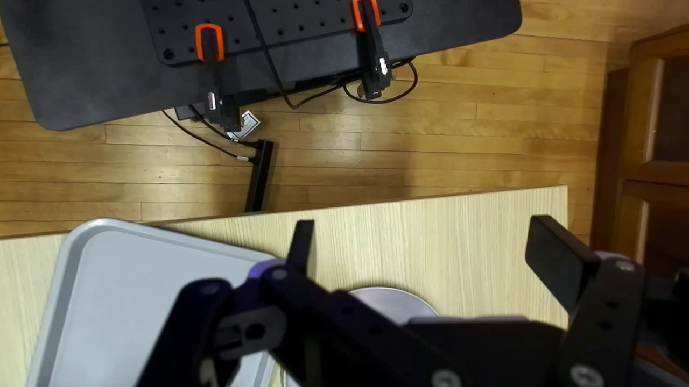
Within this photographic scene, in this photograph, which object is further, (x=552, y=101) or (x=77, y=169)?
(x=552, y=101)

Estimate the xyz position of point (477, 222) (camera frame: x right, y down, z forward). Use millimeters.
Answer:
(203, 53, 616)

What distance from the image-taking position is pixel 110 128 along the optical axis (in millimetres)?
1175

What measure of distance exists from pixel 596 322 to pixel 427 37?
22.63 inches

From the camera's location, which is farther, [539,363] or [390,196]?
[390,196]

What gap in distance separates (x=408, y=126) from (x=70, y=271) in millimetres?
1043

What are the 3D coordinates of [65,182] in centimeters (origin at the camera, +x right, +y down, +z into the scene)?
(-84.1, -2.0, 117.1)

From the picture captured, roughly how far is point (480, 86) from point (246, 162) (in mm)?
830

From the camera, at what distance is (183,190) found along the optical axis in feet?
4.03

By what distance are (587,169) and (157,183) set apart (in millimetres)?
1493

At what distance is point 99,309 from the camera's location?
531mm

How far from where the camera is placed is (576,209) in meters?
1.46

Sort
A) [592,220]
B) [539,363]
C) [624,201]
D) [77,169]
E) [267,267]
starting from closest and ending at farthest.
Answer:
[539,363] → [267,267] → [77,169] → [624,201] → [592,220]

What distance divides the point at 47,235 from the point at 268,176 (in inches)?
30.46

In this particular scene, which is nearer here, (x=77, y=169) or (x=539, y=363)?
(x=539, y=363)

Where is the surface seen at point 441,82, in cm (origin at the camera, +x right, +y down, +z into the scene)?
(31.3, -36.0, 132.5)

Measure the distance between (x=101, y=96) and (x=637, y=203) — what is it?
1.50 m

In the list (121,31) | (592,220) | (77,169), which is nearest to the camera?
(121,31)

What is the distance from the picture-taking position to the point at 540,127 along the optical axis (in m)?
1.41

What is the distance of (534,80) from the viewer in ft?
4.53

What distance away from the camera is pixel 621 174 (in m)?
1.36

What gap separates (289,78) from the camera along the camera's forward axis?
0.56 metres

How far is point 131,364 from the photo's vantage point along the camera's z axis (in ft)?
1.79
